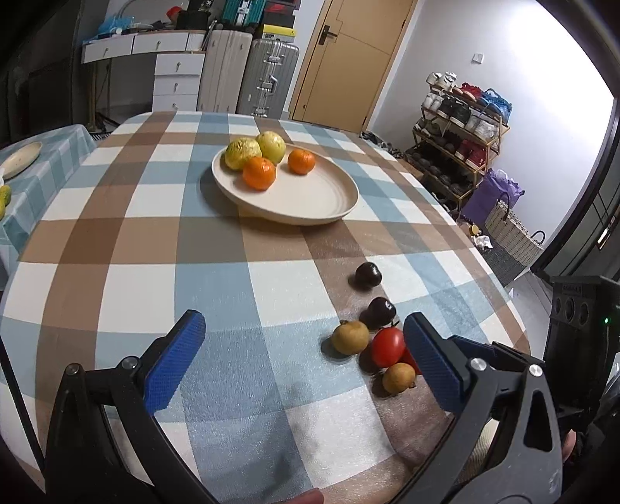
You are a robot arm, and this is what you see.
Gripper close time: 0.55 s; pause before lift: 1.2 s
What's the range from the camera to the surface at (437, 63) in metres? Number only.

1.66

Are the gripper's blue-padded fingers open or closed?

Open

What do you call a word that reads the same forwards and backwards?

A palindrome

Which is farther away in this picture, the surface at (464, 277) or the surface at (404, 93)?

surface at (404, 93)

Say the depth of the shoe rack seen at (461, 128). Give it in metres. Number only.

1.34

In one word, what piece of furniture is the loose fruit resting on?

Table

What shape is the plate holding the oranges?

The plate is round.

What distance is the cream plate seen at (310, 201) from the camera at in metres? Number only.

0.34

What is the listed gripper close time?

The gripper close time is 0.55 s.

